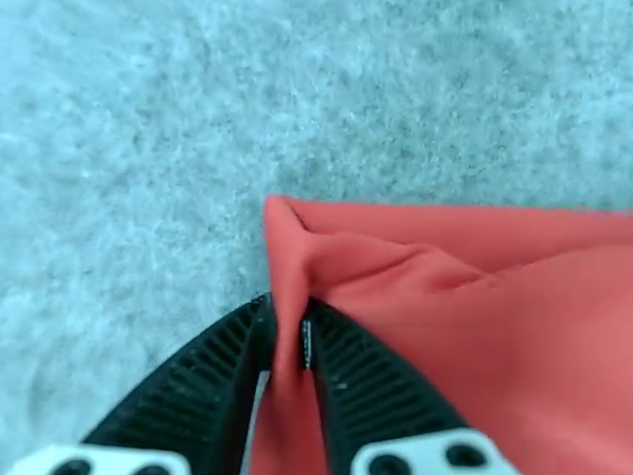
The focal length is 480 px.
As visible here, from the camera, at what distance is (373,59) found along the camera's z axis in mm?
125

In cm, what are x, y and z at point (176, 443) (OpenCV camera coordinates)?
(-2.3, 3.4, 8.0)

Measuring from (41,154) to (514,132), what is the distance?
123 mm

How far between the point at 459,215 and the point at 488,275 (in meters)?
0.019

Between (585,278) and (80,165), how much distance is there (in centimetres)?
13.6

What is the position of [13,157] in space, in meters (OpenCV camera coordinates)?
(-0.071, -0.019, 0.112)

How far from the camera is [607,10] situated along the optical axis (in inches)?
5.35

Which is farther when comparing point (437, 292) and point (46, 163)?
point (437, 292)

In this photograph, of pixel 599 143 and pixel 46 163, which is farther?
pixel 599 143

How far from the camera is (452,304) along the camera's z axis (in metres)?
0.134

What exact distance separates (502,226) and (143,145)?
3.79 inches

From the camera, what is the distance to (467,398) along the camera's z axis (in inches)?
5.43

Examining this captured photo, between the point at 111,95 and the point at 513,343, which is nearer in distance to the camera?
the point at 111,95

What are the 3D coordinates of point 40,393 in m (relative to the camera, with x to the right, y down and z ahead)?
(-0.069, 0.039, 0.120)

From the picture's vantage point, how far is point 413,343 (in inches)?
5.28

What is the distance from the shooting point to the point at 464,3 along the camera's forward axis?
0.128 m

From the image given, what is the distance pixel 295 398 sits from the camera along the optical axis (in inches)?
4.87

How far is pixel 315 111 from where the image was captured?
0.407 feet

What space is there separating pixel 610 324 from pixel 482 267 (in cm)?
4.0

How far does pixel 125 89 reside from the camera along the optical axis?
11.4 centimetres

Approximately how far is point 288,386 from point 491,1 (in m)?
0.115
